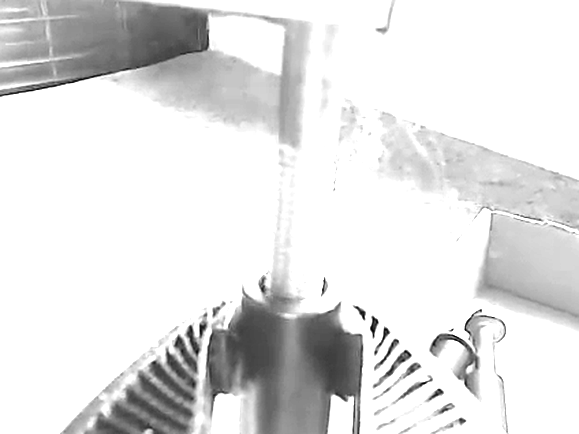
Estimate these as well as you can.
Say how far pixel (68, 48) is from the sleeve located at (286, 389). Roughly 63.1 cm
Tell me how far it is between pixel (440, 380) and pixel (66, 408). Roughly 23.2 cm
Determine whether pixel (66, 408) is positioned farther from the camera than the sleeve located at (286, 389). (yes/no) Yes
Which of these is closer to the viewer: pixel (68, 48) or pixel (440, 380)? Pixel (440, 380)
